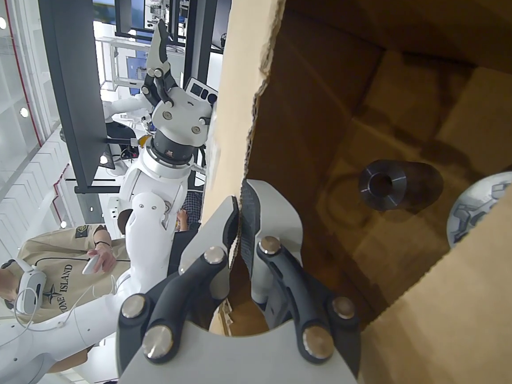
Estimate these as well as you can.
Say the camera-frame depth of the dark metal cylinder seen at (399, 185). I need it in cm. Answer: The depth is 14.6 centimeters.
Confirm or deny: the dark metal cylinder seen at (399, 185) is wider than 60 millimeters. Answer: No
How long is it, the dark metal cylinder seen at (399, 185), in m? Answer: 0.063 meters end to end.
